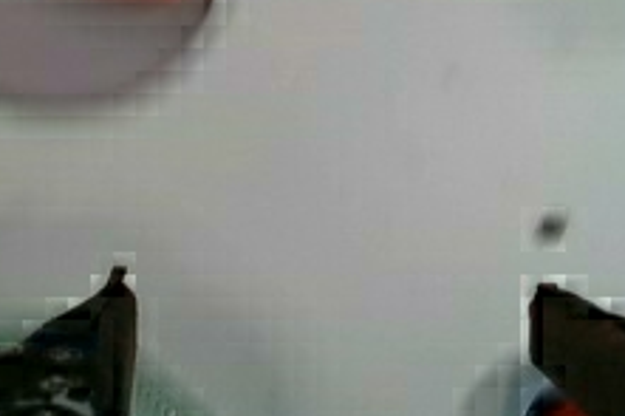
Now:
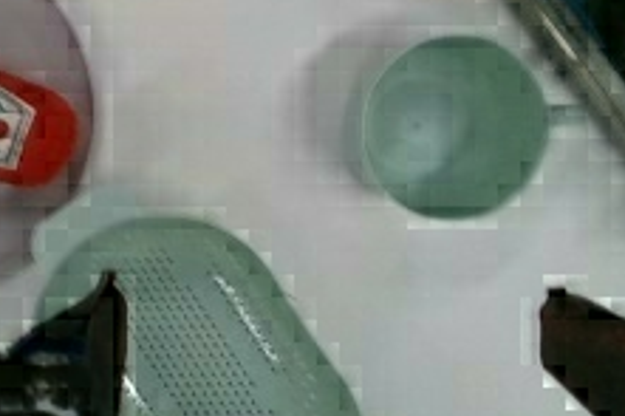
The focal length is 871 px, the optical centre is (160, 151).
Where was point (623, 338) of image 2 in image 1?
on the gripper
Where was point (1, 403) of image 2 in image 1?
on the gripper
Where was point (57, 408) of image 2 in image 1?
on the gripper
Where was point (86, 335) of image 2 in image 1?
on the gripper
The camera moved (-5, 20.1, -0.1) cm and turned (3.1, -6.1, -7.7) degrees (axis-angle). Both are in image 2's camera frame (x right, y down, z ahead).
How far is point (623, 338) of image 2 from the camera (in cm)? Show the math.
Same point in image 1: it moves with the camera, so can't triangulate
Depth ≈ 14.4 cm
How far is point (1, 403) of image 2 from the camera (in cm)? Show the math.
Same point in image 1: it moves with the camera, so can't triangulate
Depth ≈ 10.9 cm
